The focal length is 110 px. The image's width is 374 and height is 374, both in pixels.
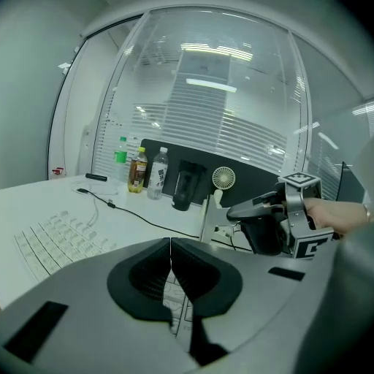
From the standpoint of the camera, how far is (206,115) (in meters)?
0.509

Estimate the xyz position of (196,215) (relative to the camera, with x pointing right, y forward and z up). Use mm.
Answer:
(40, 432, -111)

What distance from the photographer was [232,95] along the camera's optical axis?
479 mm

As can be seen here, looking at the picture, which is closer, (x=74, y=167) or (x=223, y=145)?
(x=223, y=145)

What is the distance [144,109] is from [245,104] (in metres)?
0.549

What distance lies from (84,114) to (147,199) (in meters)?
1.773

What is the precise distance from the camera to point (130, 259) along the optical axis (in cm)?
5.9

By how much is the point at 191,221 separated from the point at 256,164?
44.8cm

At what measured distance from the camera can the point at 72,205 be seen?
21.6cm

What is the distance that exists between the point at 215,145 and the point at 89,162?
0.775 m

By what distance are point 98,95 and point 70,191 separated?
62.35 inches

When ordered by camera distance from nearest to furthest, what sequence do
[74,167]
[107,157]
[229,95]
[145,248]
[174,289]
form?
[145,248] → [174,289] → [229,95] → [107,157] → [74,167]

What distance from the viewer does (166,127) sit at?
1.745 feet

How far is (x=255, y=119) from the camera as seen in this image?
1.607ft

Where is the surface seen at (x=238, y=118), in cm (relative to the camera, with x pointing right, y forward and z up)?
(27.4, 50.0, 34.7)

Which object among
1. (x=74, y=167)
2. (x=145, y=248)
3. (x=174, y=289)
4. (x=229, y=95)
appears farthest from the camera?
(x=74, y=167)

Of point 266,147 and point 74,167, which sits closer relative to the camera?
point 266,147

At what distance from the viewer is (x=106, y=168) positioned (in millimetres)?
593

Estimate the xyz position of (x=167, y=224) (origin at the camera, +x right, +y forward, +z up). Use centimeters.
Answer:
(-5.6, 31.2, -11.2)

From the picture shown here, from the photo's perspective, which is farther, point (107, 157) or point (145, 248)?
point (107, 157)

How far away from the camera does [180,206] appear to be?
0.427 metres

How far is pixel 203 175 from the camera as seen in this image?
0.474m

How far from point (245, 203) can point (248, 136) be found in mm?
462
